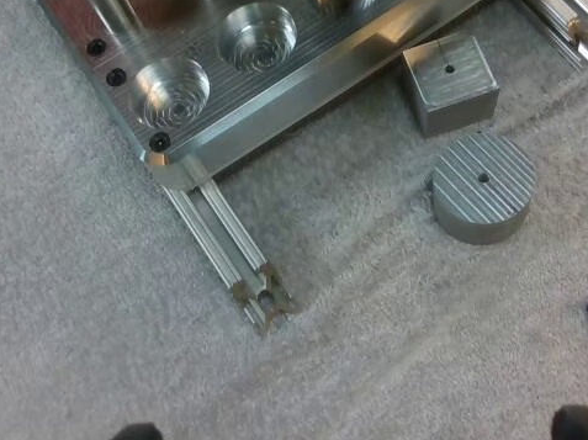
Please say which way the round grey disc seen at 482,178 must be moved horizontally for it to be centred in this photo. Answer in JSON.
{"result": "left"}
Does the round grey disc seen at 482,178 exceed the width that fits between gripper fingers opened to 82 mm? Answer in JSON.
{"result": false}
